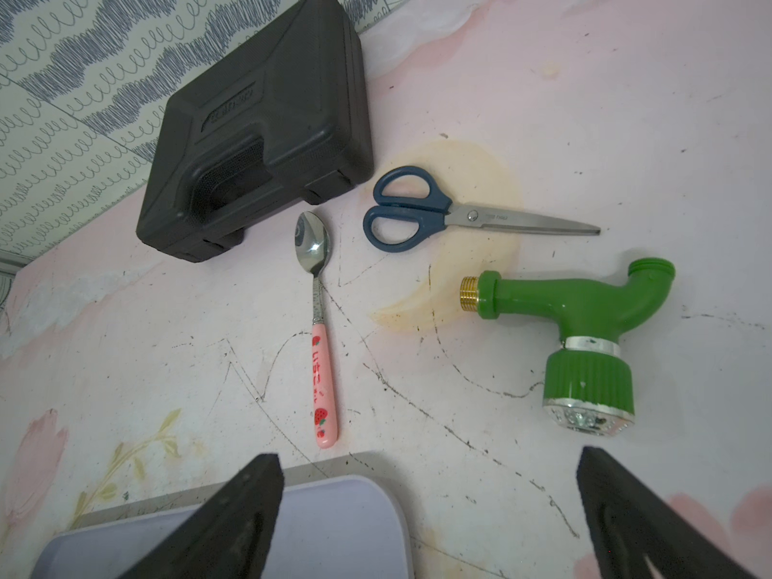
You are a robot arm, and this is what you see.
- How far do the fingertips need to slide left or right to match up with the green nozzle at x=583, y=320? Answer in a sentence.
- It comes to 7.7 centimetres to the right.
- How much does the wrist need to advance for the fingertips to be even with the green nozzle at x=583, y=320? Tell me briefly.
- Looks like 7.4 centimetres.
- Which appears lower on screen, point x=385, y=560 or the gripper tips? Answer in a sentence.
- In the picture, point x=385, y=560 appears lower than the gripper tips.
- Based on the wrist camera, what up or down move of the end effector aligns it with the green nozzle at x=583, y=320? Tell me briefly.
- Should be 0.2 centimetres up.
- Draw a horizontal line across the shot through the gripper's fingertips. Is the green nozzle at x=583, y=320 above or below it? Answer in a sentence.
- In the shot, the green nozzle at x=583, y=320 is above the gripper's fingertips.
